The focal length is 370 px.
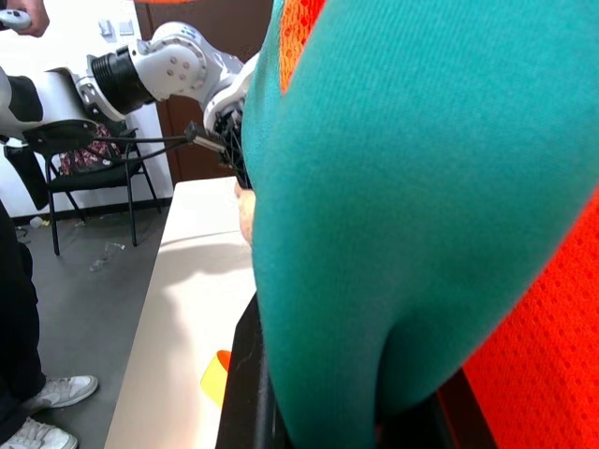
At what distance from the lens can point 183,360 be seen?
0.338 m

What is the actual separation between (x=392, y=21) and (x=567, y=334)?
0.080 metres

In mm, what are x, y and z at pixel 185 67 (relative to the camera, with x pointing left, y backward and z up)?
(102, -344, 146)

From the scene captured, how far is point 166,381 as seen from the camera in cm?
31.8

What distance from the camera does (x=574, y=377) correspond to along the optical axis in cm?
8.5

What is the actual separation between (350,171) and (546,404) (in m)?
0.083

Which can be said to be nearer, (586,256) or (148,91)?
(586,256)

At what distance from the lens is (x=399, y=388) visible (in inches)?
2.34

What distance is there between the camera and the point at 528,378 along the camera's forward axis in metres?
0.089

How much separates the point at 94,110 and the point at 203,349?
24.7 cm

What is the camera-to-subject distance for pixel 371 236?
52 millimetres

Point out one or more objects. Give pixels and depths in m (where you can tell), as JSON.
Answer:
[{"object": "teal padded strap", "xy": [393, 207], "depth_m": 0.052}, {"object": "black chair", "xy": [99, 179]}]

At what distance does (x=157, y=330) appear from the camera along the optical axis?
370 millimetres

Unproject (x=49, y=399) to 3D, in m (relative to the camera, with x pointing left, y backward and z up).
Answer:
(0.681, -1.012, -0.491)

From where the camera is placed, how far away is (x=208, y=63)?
350 millimetres

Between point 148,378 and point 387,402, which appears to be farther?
point 148,378

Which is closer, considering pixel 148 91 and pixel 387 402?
pixel 387 402

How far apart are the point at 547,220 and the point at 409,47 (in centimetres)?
3.2
